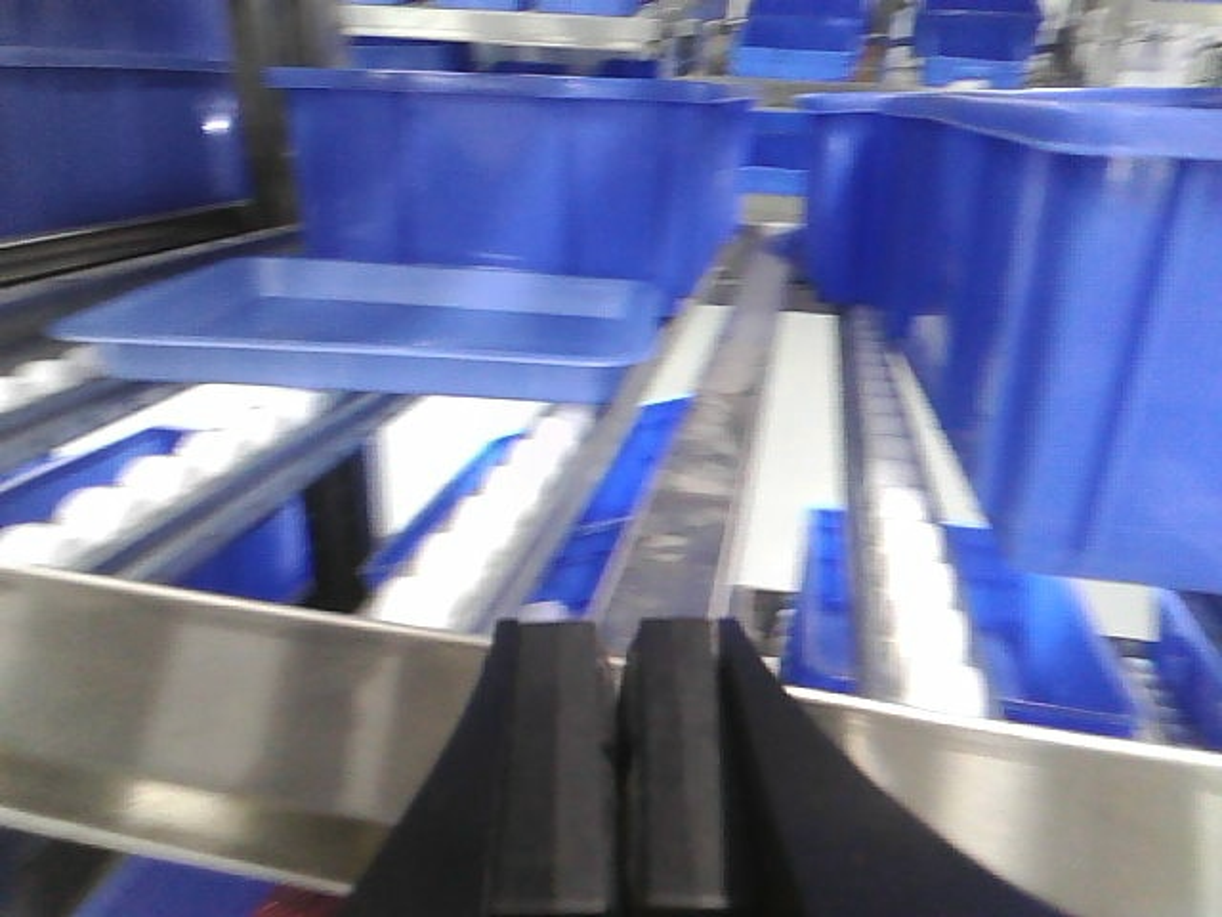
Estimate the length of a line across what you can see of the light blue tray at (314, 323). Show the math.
True size ≈ 32.9 cm
Edges: (85, 312), (652, 341)
Size in pixels = √((652 - 85)² + (341 - 312)²) = 568 px
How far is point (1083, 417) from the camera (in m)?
0.34
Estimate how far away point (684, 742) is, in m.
0.09
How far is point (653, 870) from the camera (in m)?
0.08
